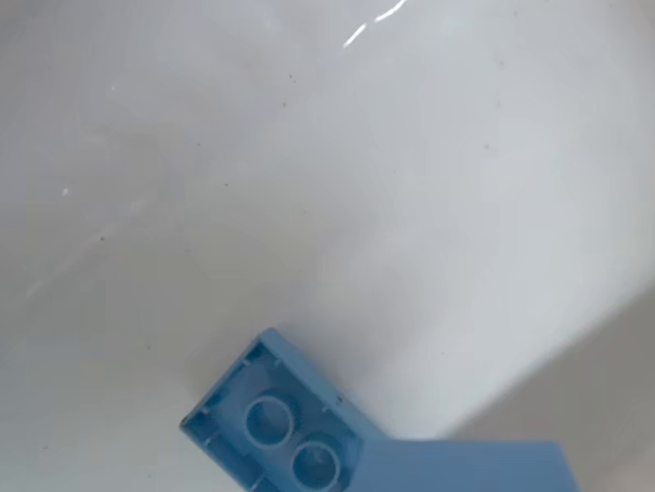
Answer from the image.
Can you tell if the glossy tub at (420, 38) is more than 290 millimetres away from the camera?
No.
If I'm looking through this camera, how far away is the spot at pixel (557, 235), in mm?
136 millimetres.
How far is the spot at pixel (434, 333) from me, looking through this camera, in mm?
145 millimetres.
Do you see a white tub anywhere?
Yes.
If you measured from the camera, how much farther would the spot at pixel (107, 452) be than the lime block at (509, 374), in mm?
Not in this picture.
